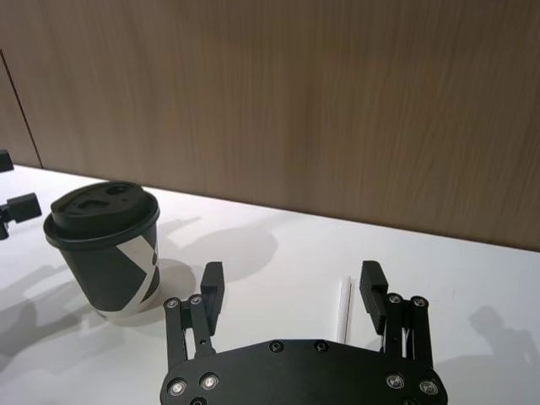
Input: Report the depth value at the spot at [361, 202].
Output: 42.4 centimetres
Input: i need the depth for the spot at [376, 224]
Output: 43.1 centimetres
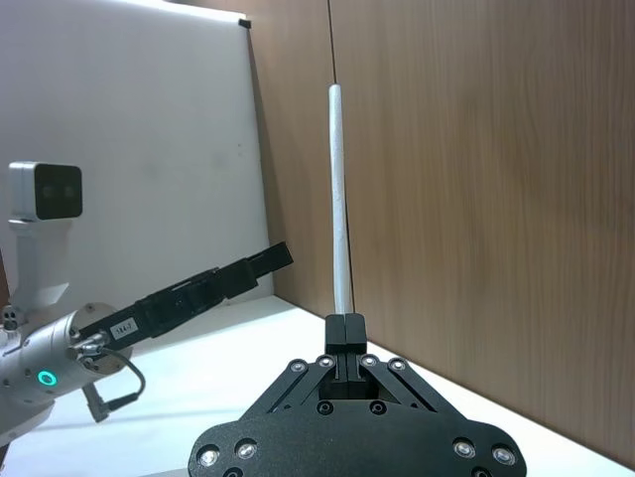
Input: Report the depth value at the spot at [586, 246].
Output: 34.0 centimetres
Input: i need the depth for the spot at [549, 433]
Output: 39.4 centimetres
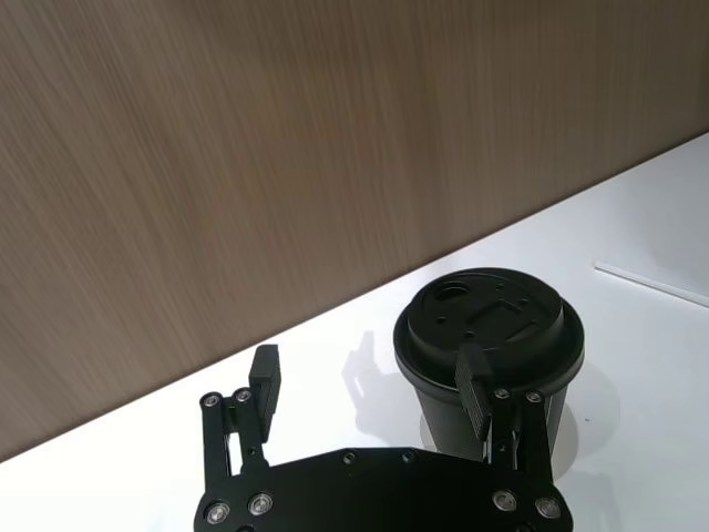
Input: Report the depth value at the spot at [192, 336].
Output: 37.3 centimetres
Input: i need the depth for the spot at [51, 379]
Output: 33.3 centimetres
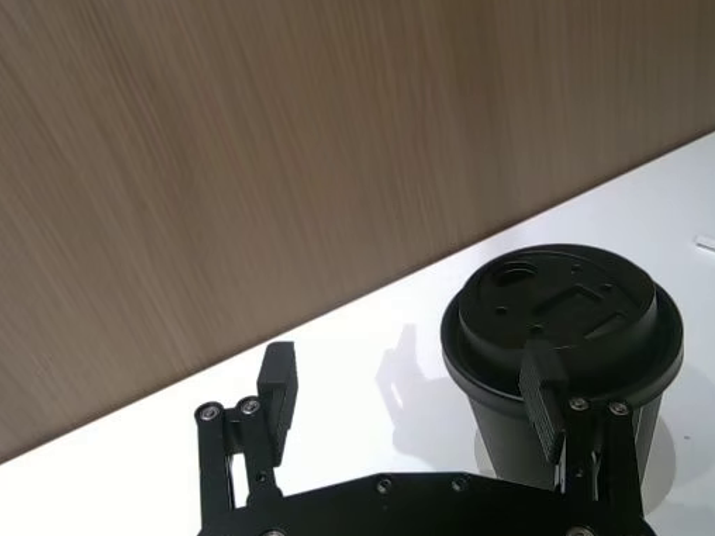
Input: Report the depth value at the spot at [528, 41].
Output: 39.1 centimetres
Input: i need the depth for the spot at [500, 210]
Output: 44.9 centimetres
